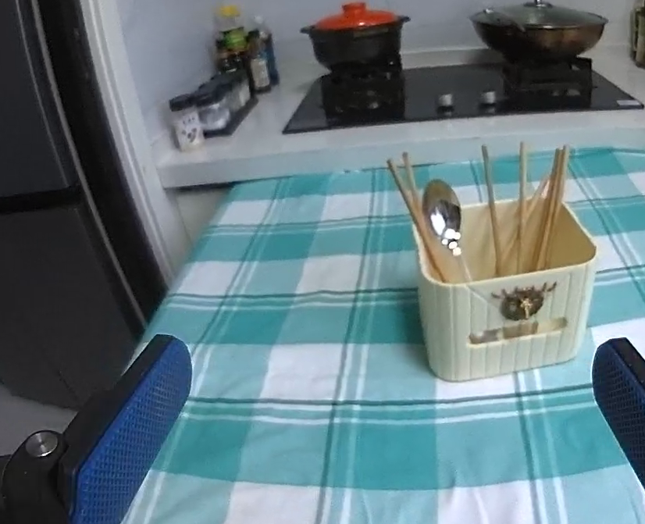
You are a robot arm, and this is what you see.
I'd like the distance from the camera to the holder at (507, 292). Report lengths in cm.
37
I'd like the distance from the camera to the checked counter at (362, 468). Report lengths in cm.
39
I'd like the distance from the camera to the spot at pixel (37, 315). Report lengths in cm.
115
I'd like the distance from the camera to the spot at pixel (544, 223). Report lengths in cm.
45
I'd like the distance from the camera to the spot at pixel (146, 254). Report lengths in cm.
95
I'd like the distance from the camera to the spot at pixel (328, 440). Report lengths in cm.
42
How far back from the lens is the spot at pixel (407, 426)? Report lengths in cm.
41
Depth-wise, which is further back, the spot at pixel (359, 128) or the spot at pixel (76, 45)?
spot at pixel (359, 128)
